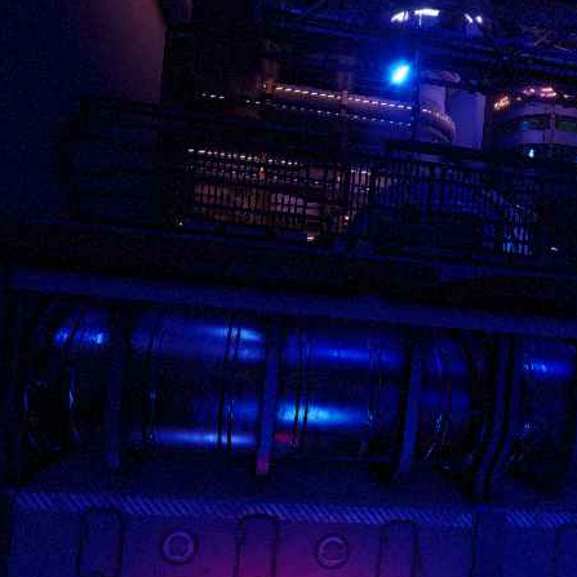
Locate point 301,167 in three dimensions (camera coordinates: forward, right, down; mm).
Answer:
(4329, 146, -1237)

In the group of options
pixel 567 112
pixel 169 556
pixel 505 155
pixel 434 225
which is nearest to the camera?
pixel 169 556

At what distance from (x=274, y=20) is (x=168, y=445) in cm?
1776

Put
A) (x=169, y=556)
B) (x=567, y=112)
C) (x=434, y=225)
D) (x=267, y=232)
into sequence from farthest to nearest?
1. (x=567, y=112)
2. (x=434, y=225)
3. (x=267, y=232)
4. (x=169, y=556)

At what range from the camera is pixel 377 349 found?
15.2 ft

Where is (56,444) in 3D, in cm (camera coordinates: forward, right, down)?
(460, -255, 174)

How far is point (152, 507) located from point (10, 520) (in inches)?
51.2

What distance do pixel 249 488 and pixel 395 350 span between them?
2210mm

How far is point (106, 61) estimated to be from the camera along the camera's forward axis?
572 cm

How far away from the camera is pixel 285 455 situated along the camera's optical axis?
15.5ft

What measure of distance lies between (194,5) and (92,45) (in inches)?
504

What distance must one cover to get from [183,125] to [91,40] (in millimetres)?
20661

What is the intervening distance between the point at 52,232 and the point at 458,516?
461 cm

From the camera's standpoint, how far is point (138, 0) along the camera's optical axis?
676 centimetres

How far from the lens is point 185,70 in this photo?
19.9 metres

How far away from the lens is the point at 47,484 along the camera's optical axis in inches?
164

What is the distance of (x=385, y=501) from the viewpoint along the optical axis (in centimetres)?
429

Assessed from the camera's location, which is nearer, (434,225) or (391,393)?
(391,393)

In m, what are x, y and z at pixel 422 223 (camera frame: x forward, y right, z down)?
(15.04, 4.95, -2.31)

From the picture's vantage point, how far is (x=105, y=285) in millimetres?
3959

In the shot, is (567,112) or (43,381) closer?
(43,381)

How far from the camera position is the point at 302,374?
4.39m

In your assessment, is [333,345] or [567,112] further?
[567,112]
